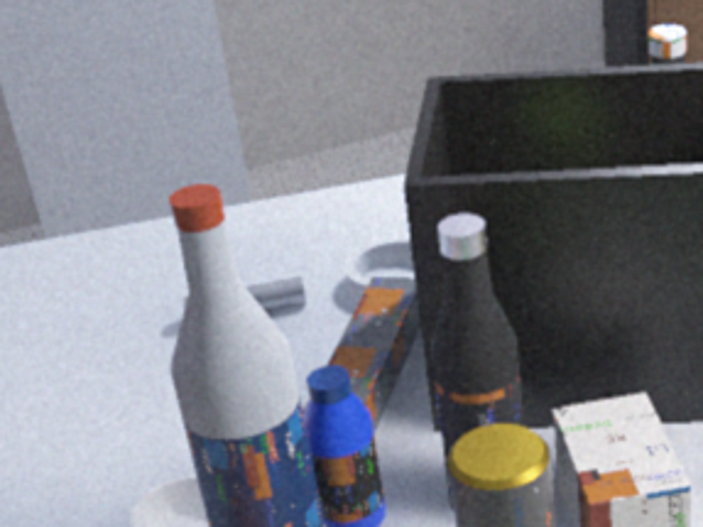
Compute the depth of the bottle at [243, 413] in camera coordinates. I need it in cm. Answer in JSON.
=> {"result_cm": 86.2}
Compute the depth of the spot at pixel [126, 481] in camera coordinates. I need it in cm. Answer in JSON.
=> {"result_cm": 109.8}
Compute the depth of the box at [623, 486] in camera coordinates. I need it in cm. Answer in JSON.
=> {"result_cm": 89.9}
